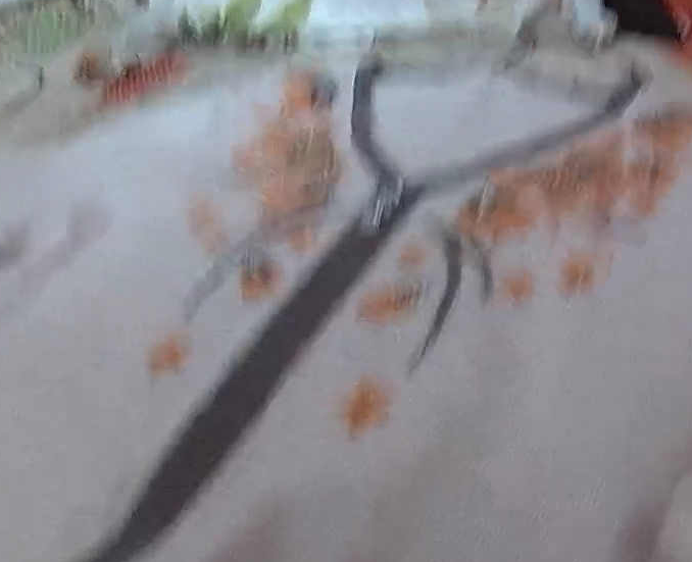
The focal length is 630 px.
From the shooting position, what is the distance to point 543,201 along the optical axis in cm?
25.3

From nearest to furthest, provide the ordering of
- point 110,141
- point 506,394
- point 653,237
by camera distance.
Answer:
1. point 506,394
2. point 653,237
3. point 110,141

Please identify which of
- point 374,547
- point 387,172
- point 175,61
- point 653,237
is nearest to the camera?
point 374,547

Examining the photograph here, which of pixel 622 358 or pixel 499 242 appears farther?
pixel 499 242

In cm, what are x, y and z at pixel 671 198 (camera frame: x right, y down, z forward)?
(14.0, -4.2, 25.2)

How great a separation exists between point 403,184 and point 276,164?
0.08 meters

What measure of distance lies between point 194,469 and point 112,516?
0.03 meters

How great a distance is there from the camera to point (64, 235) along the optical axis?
13.27 inches

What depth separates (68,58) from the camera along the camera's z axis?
2.009 ft

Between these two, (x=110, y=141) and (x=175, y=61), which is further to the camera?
(x=175, y=61)

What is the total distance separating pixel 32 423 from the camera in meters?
0.22

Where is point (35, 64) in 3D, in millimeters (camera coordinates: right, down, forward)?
(-367, -259, 632)

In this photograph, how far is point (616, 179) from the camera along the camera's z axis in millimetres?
264

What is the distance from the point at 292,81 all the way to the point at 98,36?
0.39 meters

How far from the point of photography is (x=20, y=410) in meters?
0.22

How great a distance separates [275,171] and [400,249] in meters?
0.11

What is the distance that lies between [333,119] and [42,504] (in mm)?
257

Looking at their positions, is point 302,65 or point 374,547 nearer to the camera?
point 374,547

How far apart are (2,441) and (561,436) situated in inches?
8.01

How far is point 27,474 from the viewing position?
7.76 inches

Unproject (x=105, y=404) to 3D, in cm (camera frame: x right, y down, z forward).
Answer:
(-9.0, 4.0, 21.6)

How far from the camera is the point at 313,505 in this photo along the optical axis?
16.2cm

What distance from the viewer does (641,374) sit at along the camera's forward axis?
178 mm
